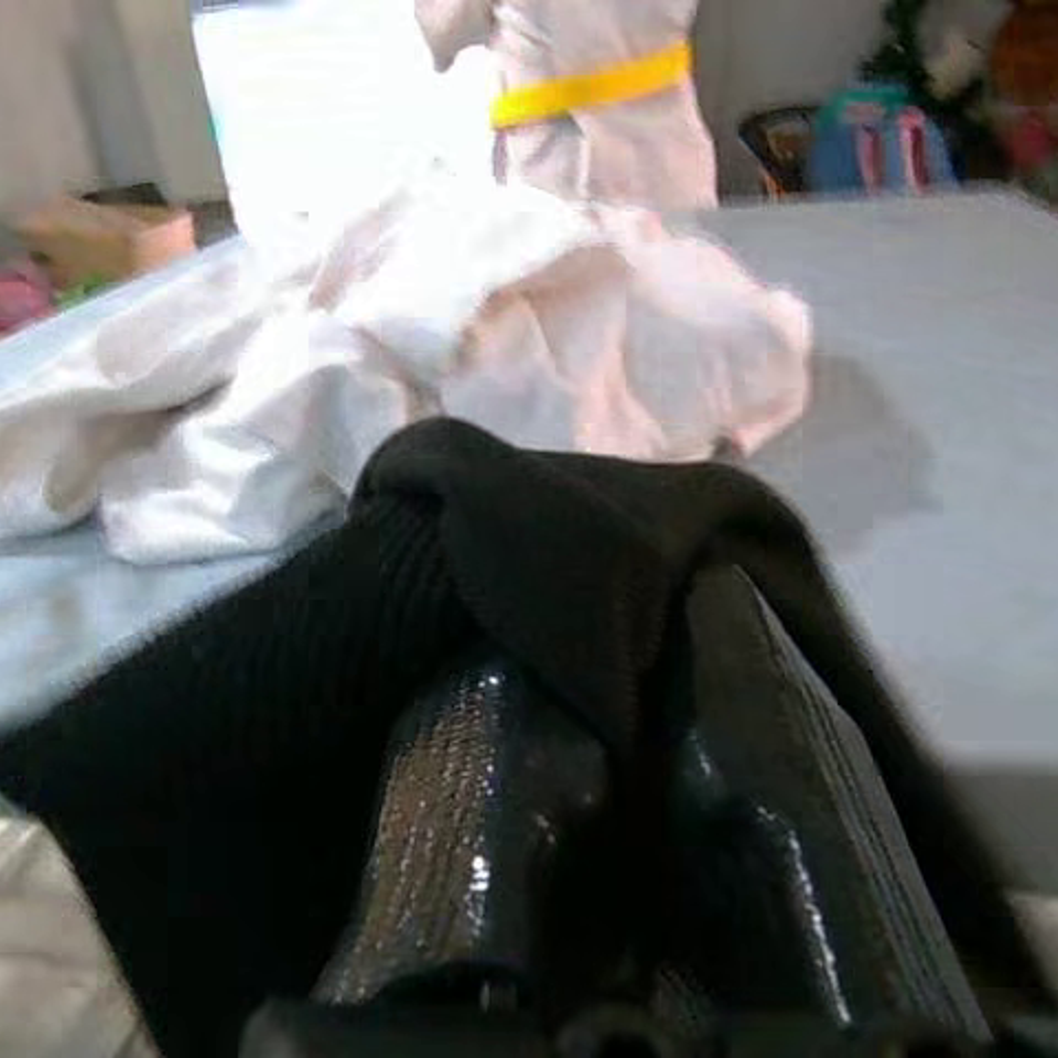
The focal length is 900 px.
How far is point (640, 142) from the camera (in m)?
1.11
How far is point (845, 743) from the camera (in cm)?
6.2
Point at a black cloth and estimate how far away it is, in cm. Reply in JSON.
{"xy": [203, 783], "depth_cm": 7.1}
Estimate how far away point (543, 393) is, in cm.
27.3
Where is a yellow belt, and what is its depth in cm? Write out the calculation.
Position in the image: (543, 100)
Edges: (492, 117), (690, 61)
Size in pixels = √((690 - 492)² + (117 - 61)²) = 206 px
Actual size ≈ 24.7 cm
Distance from the camera = focal length × actual size / size in pixels = 900 × 24.7 / 206 = 107.9 cm
